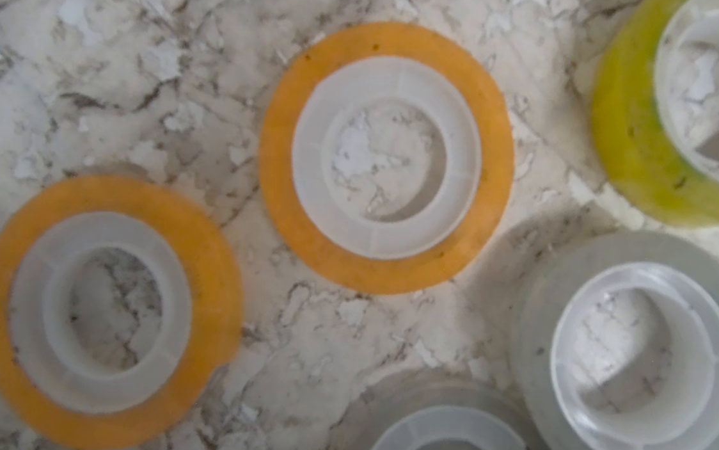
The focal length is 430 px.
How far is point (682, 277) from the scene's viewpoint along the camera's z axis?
0.071 m

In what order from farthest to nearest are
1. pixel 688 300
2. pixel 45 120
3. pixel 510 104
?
1. pixel 45 120
2. pixel 510 104
3. pixel 688 300

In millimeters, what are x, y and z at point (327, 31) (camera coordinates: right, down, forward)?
(-6, -42, 104)

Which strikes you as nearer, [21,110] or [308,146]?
[308,146]

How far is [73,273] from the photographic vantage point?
0.110 metres

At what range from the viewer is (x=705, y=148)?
8.6 cm

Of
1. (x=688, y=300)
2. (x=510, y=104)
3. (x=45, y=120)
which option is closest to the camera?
(x=688, y=300)

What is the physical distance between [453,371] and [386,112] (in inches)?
2.27

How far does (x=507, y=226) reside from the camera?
9.4cm

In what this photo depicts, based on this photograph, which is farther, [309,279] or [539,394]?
[309,279]

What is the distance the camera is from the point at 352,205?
9.5 centimetres

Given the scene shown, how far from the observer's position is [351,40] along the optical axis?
9.4 cm

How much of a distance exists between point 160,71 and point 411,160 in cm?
6.2

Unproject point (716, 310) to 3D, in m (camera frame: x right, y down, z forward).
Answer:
(0.067, 0.015, 0.070)

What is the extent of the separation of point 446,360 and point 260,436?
0.152 ft

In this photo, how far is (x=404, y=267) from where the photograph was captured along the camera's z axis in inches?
3.57

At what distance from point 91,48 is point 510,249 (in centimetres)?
10.7

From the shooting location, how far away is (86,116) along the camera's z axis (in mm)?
115

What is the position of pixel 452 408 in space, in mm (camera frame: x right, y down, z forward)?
(21, 38, 91)

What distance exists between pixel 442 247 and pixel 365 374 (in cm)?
3.4

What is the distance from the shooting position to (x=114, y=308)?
10.9 centimetres

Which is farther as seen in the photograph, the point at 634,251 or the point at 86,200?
the point at 86,200
